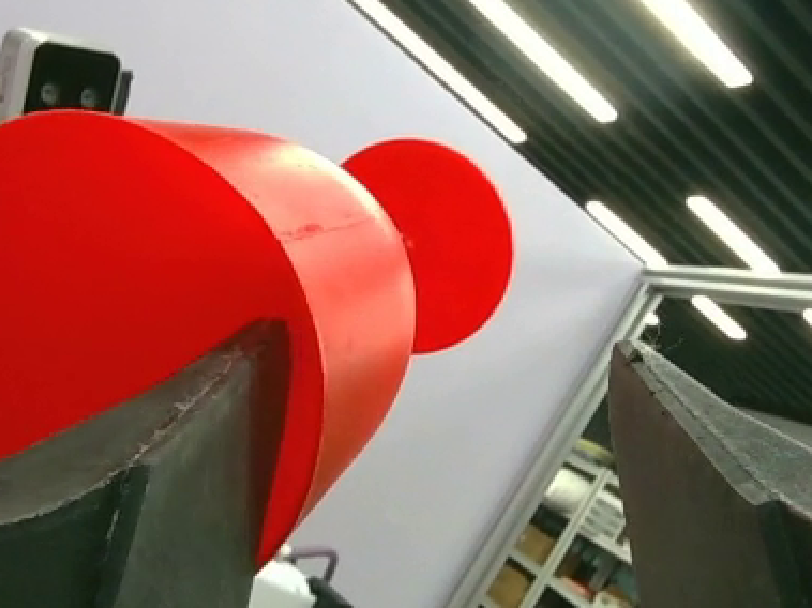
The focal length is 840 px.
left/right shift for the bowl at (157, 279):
2 in left
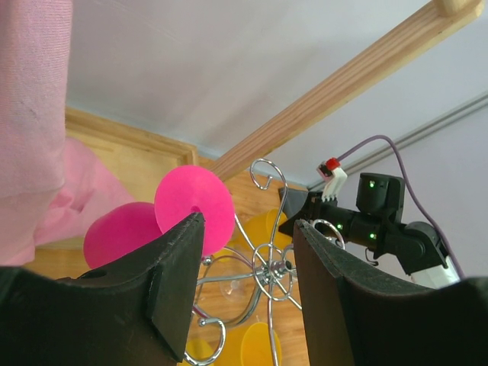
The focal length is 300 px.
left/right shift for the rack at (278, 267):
1 in right
